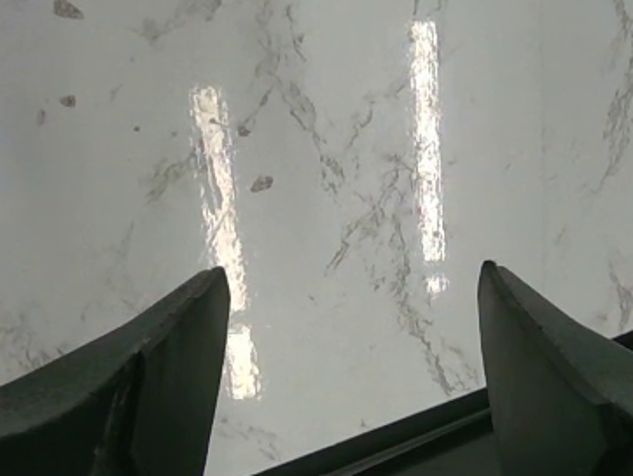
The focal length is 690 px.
Depth reading at pixel column 42, row 121 (cm)?

It's about 25.9 centimetres away.

So how far away from us is pixel column 616, row 55 in this picture (cm)?

Approximately 38.4 centimetres.

how far away is pixel column 86, row 405 from the camera in this shot
(in cm)

Roughly 7.9 centimetres from the viewpoint.

Compute the depth of pixel column 528, row 245 in camera coordinates. (in cm)

38.4 centimetres, roughly.

